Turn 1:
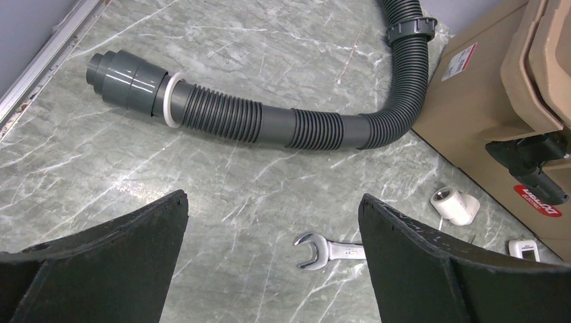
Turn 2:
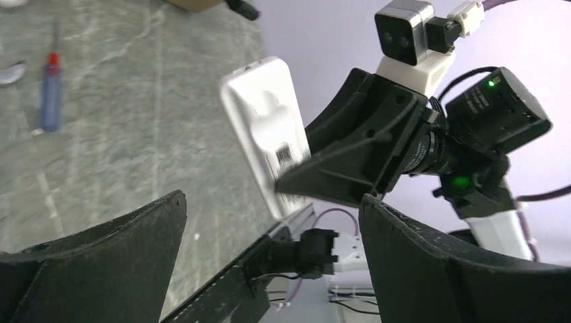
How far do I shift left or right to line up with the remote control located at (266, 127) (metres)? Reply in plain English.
Approximately 0.007 m to the left.

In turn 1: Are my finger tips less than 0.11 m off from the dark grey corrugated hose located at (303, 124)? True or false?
False.

